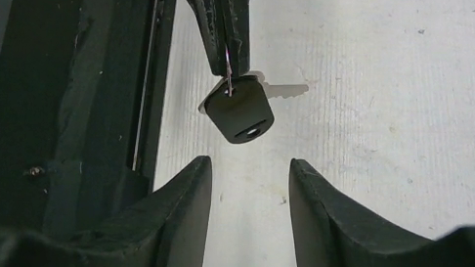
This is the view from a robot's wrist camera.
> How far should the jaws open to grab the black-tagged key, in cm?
2.0 cm.
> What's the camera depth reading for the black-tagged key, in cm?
13.2 cm.
